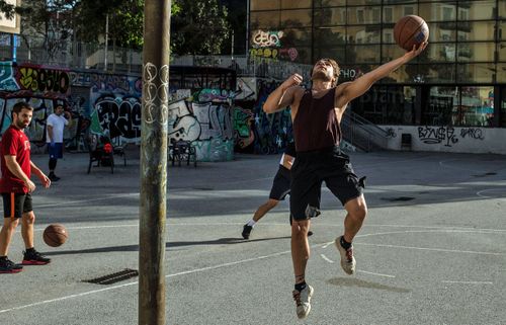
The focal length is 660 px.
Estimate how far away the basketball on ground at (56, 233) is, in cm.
768.4
